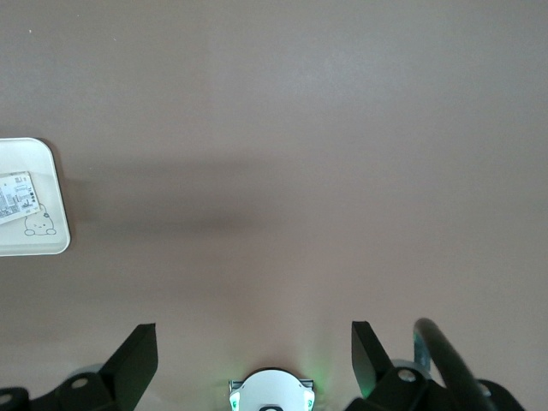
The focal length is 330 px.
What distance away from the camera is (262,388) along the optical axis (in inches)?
27.08

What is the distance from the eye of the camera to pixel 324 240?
63.5 centimetres

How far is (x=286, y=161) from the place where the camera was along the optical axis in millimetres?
590

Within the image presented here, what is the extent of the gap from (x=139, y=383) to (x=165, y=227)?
20.49 inches

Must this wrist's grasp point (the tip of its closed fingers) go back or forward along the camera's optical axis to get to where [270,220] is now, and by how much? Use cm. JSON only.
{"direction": "forward", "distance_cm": 45.8}

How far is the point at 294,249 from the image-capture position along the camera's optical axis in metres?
0.640

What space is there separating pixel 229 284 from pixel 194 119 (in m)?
0.323

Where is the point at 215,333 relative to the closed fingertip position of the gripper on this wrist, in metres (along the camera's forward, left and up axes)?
(0.532, 0.117, -0.207)

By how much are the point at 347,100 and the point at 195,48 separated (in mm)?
264

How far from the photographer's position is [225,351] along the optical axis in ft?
2.328

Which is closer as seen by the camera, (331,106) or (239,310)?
(331,106)

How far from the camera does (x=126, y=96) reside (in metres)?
0.556

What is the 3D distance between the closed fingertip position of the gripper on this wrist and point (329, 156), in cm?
46.2

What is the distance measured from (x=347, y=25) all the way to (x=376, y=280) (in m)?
0.466

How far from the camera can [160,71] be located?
1.787 feet

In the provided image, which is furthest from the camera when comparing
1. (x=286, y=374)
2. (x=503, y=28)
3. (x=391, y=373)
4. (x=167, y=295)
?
(x=286, y=374)

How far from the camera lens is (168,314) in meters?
0.681

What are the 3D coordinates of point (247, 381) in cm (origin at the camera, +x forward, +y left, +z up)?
(71.9, 6.2, -38.1)

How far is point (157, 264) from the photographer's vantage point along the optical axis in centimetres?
64.7

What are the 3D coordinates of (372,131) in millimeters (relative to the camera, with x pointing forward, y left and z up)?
(575, -168, 131)

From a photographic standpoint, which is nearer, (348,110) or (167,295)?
(348,110)

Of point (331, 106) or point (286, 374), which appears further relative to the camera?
point (286, 374)

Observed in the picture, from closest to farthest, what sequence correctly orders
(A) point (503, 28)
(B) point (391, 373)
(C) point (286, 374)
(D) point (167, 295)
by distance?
1. (B) point (391, 373)
2. (A) point (503, 28)
3. (D) point (167, 295)
4. (C) point (286, 374)

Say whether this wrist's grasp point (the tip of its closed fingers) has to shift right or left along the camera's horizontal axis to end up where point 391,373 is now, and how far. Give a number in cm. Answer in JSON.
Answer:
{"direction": "right", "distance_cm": 4.9}

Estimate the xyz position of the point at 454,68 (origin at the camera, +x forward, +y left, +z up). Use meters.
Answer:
(0.546, -0.296, 0.231)

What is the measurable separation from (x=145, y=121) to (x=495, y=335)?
2.694 feet

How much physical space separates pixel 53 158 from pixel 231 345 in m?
0.500
